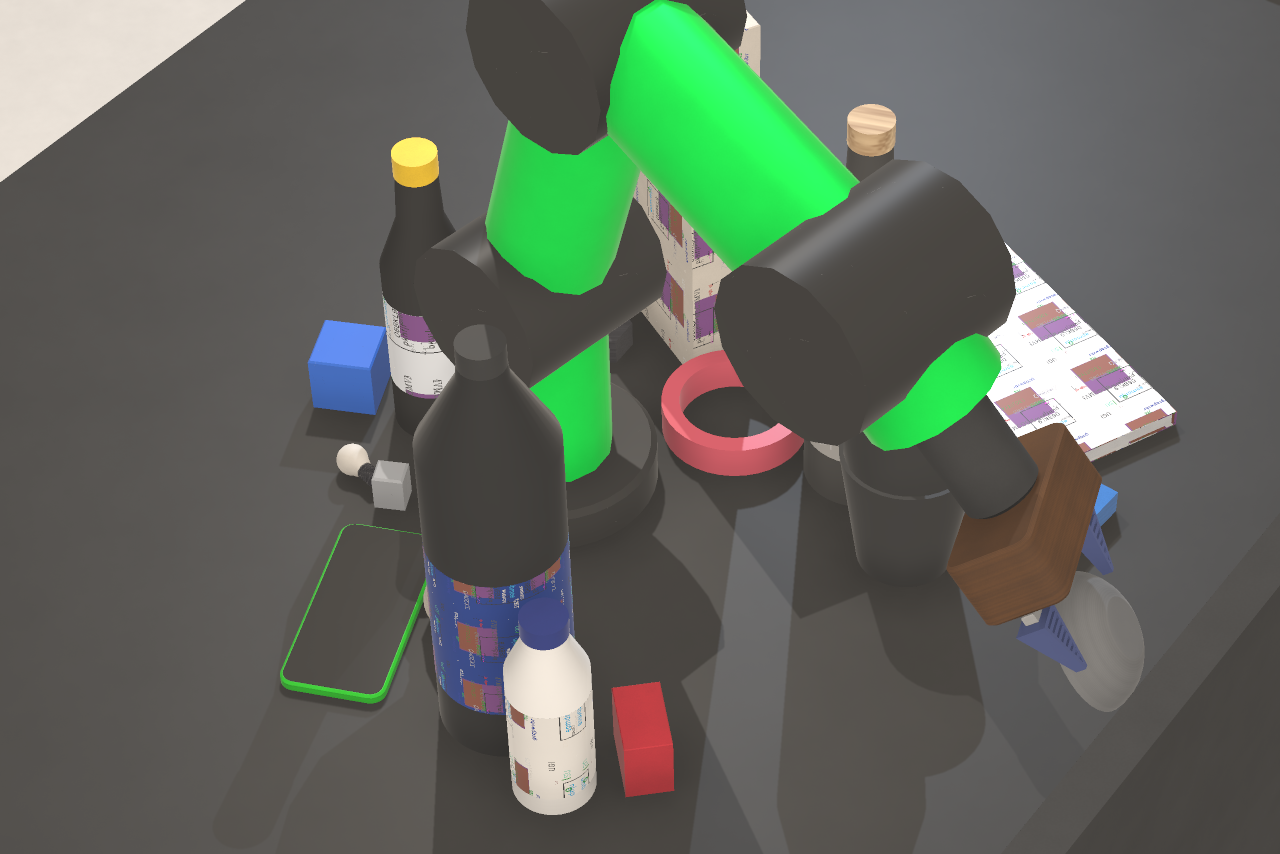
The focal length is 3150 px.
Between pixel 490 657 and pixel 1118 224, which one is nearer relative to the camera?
pixel 490 657

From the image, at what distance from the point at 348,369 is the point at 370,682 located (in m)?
0.259

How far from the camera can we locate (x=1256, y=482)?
2119mm

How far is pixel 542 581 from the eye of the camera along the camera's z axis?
6.123 feet

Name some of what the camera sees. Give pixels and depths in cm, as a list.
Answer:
- cup [894, 523]: 200.4 cm

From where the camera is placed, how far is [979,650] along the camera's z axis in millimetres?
2017

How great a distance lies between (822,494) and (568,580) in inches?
10.95

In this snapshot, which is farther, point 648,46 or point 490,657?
point 490,657

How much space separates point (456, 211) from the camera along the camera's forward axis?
2.341 meters

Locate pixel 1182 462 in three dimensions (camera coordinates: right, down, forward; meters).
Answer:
(0.368, 0.024, 2.134)

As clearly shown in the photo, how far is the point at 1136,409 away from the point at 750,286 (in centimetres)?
58.2

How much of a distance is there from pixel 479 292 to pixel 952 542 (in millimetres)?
353

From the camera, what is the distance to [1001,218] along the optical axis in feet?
7.614

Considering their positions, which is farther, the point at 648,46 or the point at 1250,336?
the point at 1250,336

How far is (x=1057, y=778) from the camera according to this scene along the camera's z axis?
194.0 cm

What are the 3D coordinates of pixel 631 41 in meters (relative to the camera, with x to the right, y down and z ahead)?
(-0.005, -0.214, 1.749)

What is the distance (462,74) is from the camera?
2459 millimetres

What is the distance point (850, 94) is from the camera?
95.68 inches
